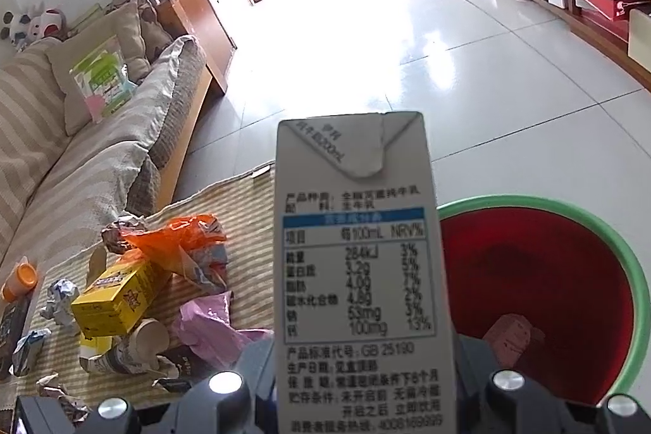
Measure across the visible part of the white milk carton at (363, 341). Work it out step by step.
Real size: about 3.7 cm
Edges: (274, 346), (453, 338)
Size in the image = sqrt((453 - 274)^2 + (346 - 338)^2) = 179 px
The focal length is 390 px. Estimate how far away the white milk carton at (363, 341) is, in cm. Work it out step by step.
Depth = focal length * real size / size in the image = 390 * 3.7 / 179 = 8.1 cm
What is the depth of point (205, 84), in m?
1.626
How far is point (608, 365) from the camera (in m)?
0.274
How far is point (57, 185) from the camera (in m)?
0.963
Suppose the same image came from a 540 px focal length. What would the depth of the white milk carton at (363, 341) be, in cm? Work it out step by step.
Depth = focal length * real size / size in the image = 540 * 3.7 / 179 = 11.2 cm
